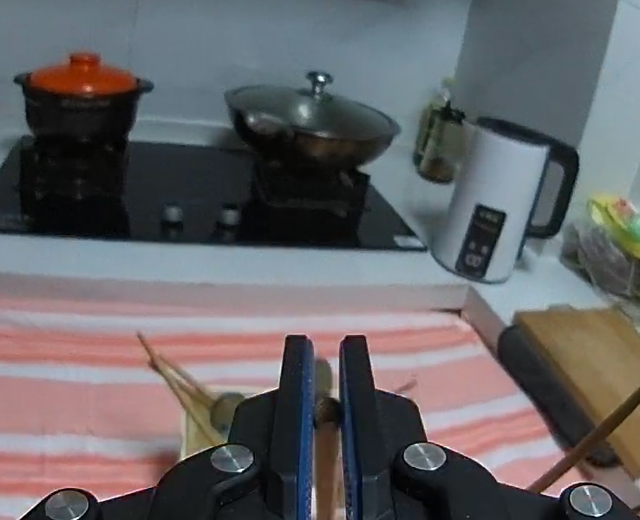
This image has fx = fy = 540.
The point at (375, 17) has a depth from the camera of 1146 millimetres.
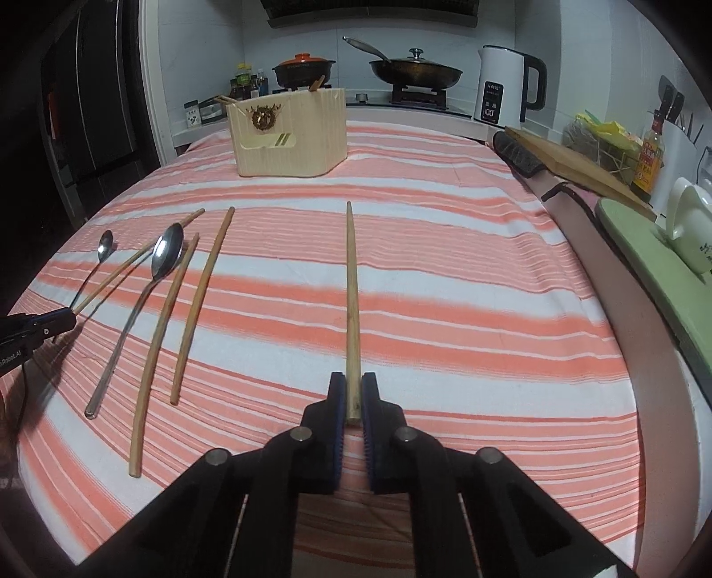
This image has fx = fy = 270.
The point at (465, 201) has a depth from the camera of 284 millimetres.
